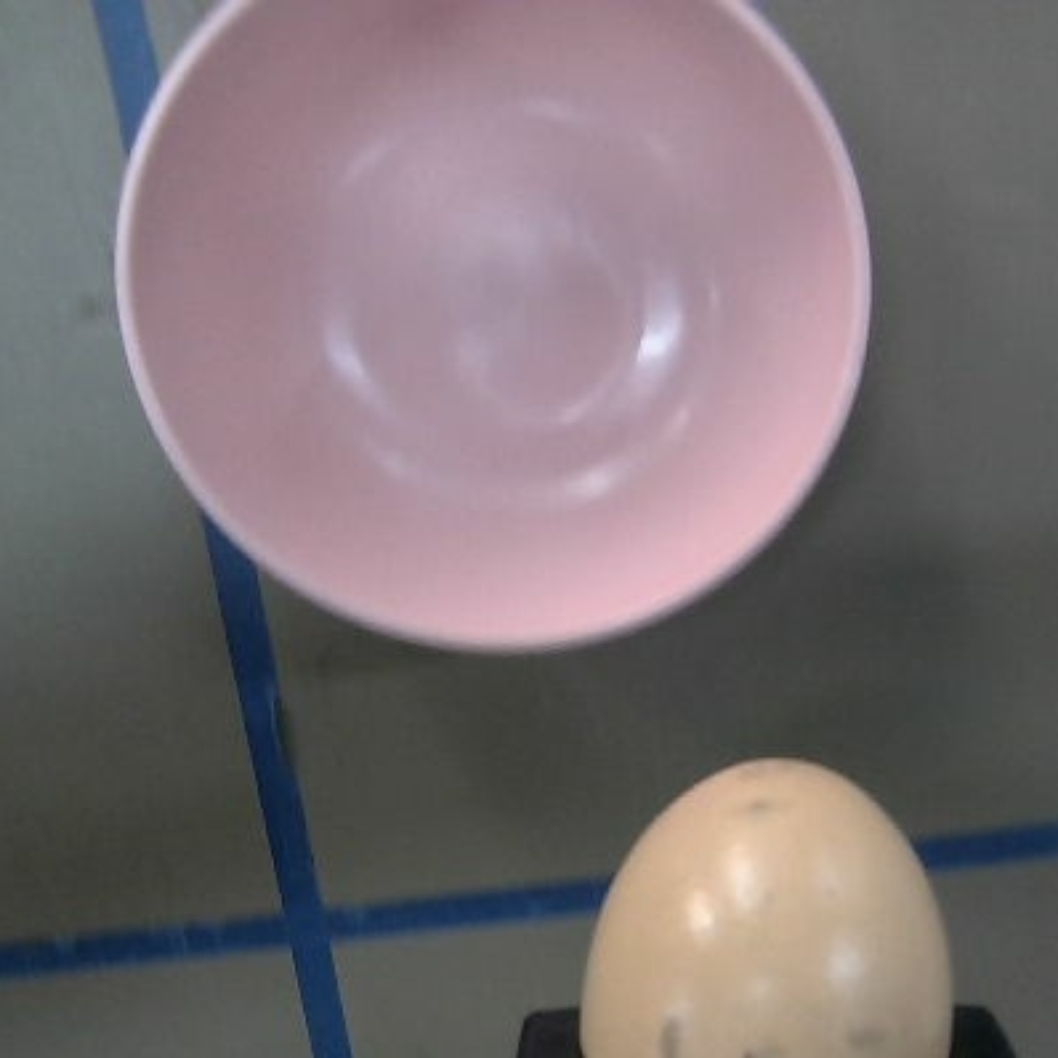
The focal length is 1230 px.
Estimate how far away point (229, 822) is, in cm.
31.1
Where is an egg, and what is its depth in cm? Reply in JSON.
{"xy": [766, 995], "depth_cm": 13.3}
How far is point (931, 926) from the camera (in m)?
0.146
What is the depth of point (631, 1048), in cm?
13.7
